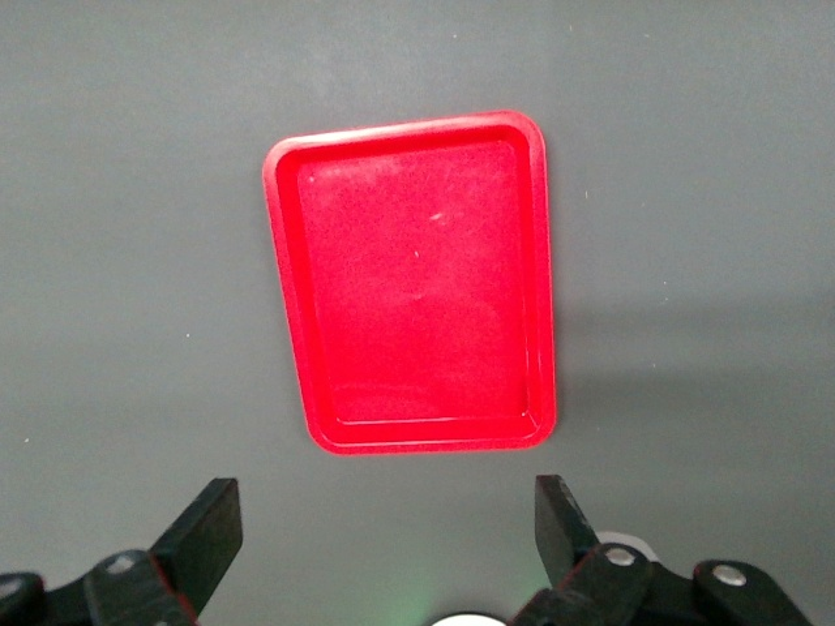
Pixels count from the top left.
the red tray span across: 27 cm
